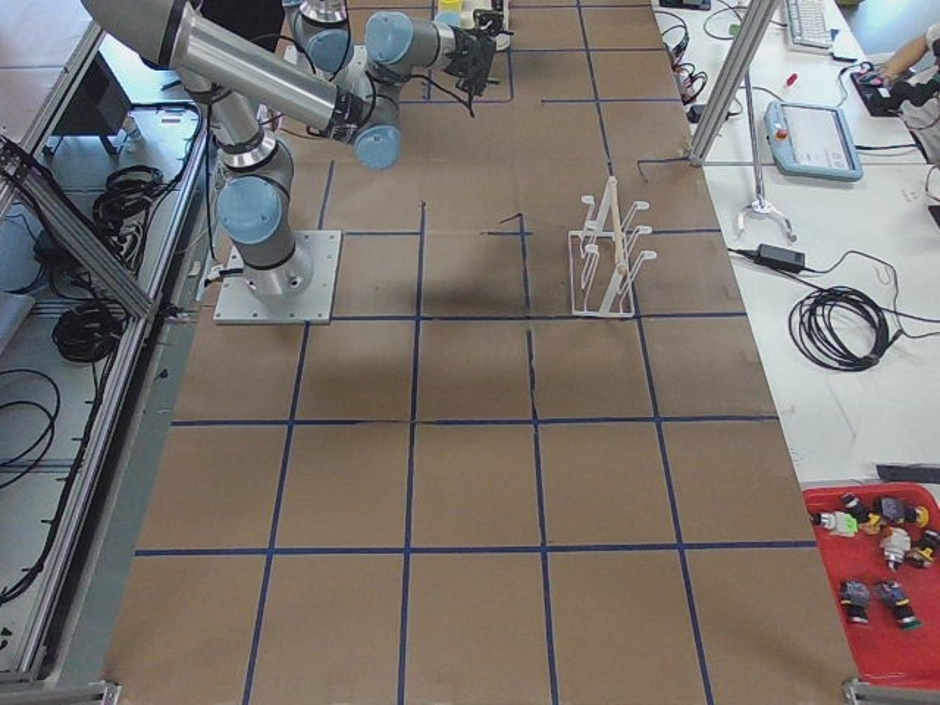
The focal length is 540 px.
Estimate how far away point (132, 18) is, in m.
0.71
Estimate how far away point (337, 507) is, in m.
0.98
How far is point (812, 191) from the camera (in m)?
1.46
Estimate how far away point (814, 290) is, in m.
1.30
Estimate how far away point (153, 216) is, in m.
2.19
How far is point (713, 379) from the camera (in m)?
1.10
